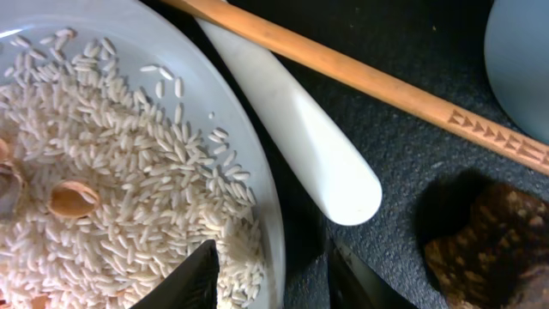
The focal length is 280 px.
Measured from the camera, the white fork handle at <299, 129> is 3.7 inches away.
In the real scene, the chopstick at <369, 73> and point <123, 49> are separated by 3.5 inches, point to point.
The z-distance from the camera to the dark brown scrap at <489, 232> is 3.3 inches.
